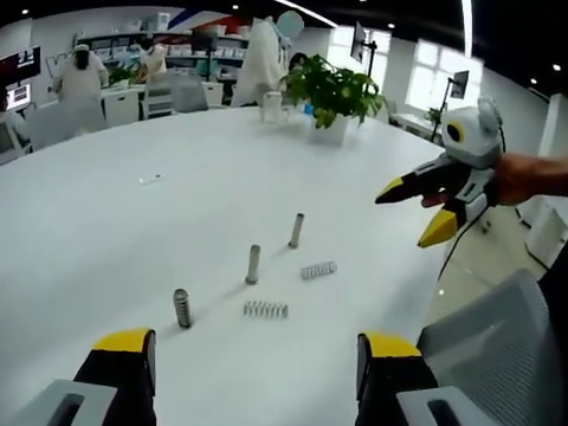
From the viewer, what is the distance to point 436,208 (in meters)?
0.614

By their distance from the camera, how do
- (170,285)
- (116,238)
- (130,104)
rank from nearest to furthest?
(170,285) → (116,238) → (130,104)

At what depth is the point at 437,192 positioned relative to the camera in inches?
11.75

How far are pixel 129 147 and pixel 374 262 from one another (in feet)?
2.447

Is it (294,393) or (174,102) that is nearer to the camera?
(294,393)

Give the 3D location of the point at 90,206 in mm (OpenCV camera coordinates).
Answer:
(-376, -16, 384)

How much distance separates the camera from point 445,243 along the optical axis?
0.474 meters

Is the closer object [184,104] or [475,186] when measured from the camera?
[475,186]

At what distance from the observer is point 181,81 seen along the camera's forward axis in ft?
7.777

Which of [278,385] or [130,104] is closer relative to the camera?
[278,385]

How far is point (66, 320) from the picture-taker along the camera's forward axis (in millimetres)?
195

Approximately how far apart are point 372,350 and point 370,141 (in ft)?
3.875

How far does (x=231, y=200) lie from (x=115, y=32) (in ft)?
18.455

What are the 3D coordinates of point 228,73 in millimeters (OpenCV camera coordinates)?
(-1128, -3031, 4752)

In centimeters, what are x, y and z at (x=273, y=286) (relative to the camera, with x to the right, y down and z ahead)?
(-1.2, 9.6, 31.6)

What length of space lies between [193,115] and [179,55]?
4650 millimetres

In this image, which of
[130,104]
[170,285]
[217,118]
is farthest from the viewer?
[130,104]

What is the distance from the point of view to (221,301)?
282 mm

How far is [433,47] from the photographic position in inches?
148.10

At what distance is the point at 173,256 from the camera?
327 mm

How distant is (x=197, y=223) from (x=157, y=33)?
5820mm

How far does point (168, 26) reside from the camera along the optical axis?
401.3 centimetres

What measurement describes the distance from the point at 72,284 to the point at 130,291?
0.310 ft
